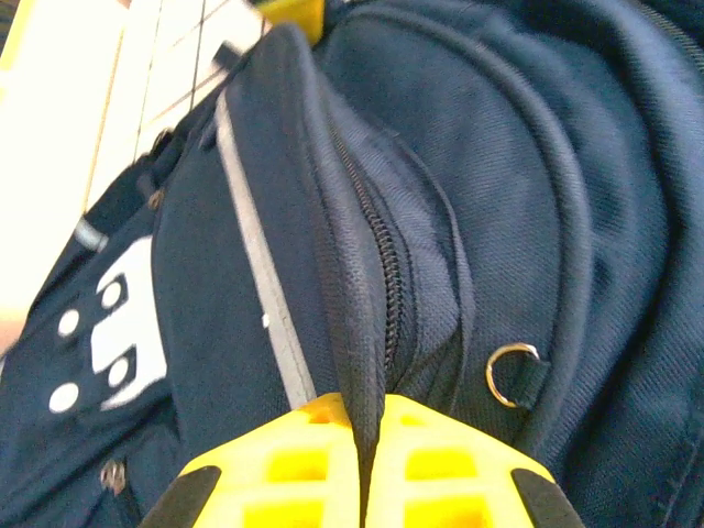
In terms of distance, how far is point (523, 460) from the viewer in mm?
66

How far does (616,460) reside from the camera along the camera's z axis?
10.8cm

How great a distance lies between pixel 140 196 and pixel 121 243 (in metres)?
0.036

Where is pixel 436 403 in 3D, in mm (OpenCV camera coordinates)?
(24, 38, 119)

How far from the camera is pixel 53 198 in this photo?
0.533 metres

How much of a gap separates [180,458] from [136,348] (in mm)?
75

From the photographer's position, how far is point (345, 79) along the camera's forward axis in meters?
0.190

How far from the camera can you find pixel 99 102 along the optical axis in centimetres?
61.4

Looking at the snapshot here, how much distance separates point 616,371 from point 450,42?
12.8cm

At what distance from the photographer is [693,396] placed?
0.101 m

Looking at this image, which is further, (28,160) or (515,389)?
(28,160)

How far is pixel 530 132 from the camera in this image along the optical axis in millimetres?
134

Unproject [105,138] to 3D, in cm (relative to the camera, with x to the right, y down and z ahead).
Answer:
(-31.7, -16.6, 55.8)

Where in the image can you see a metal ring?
(514, 372)

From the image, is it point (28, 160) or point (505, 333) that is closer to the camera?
point (505, 333)

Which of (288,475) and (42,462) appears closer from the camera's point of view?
(288,475)

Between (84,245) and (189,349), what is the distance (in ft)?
0.534

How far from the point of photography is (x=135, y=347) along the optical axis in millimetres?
237
